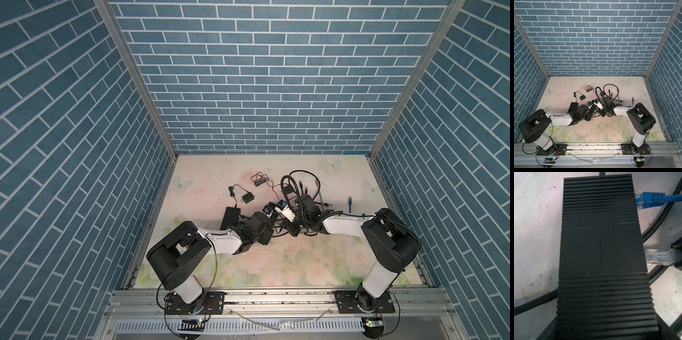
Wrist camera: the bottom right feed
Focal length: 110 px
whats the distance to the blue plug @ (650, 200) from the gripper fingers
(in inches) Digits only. 4.0
